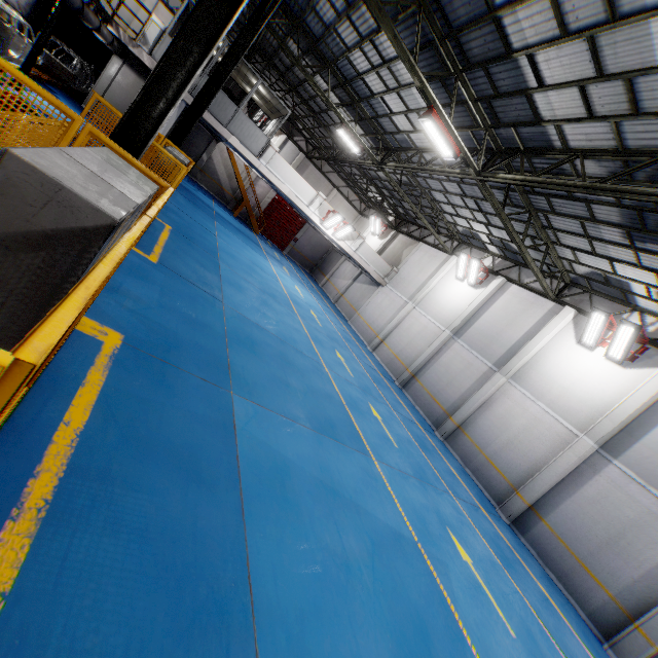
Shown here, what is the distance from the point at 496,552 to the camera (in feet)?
28.8

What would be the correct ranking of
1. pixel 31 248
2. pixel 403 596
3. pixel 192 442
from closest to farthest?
pixel 31 248 < pixel 192 442 < pixel 403 596

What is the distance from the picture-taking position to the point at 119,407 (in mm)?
3848

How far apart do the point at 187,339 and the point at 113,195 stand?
4.09m

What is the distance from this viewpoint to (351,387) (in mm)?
11562

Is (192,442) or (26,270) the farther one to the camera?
(192,442)

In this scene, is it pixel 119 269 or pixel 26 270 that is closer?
pixel 26 270

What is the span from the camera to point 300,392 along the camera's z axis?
26.3 feet

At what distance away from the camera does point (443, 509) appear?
337 inches

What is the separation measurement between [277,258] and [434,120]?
1771 centimetres

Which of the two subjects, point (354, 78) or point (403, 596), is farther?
point (354, 78)

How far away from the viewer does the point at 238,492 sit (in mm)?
4090

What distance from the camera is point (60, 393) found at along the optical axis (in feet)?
11.3

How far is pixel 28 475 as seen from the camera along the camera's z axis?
8.77 ft

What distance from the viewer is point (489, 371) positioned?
1534cm

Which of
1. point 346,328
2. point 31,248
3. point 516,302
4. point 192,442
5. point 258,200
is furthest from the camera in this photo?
point 258,200

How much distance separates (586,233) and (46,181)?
13975 mm

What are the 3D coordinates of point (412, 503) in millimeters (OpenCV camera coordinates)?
(1914, 3981, 7516)

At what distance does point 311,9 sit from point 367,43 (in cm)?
295

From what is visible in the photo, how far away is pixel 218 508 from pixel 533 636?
7268 mm

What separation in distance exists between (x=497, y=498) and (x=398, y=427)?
4963mm

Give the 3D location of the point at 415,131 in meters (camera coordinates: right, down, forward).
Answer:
(3.65, -8.31, 13.81)

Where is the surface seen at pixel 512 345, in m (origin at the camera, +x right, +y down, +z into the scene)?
(8.48, 0.78, 15.20)
